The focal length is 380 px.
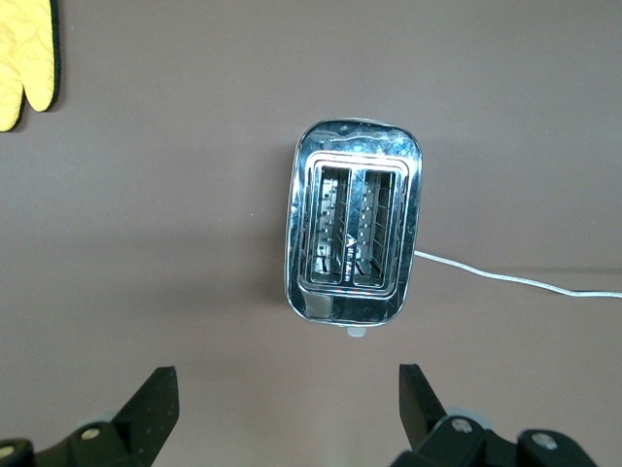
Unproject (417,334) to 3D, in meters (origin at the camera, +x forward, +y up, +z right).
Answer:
(0.651, -0.172, 0.180)

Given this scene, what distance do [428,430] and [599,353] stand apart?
730 millimetres

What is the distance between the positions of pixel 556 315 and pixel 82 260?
81.8 centimetres

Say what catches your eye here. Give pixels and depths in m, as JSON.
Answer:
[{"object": "toaster", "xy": [356, 233], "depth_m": 0.447}]

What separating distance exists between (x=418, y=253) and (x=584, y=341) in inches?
13.28

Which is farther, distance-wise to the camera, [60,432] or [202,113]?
[60,432]

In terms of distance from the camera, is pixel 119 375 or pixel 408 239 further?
pixel 119 375

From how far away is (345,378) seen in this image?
662mm

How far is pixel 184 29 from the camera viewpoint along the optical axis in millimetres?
582

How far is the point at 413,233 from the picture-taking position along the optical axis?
45.3 centimetres

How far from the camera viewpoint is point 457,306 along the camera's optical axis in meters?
0.644

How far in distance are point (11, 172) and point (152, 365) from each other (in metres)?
0.396

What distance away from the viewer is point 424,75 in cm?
59.1

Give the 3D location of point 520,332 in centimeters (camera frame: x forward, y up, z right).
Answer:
(65.0, -16.9, 36.0)

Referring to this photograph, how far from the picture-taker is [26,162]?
0.608 meters

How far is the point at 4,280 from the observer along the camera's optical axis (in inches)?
24.99

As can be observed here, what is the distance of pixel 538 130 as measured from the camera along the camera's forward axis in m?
0.603

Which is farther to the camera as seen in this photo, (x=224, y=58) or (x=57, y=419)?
(x=57, y=419)
